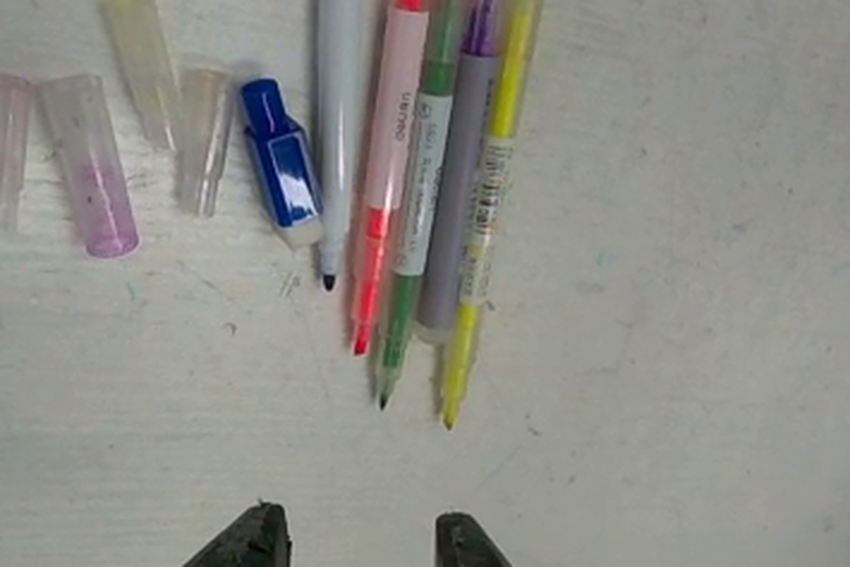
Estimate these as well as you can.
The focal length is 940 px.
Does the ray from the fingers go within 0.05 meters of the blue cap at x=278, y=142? yes
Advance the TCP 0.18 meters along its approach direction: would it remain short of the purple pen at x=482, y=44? no
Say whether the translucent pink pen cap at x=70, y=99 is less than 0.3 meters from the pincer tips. yes
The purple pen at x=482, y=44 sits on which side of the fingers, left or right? right
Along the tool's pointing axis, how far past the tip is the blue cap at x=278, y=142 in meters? 0.106
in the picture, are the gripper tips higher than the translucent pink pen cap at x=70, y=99 no
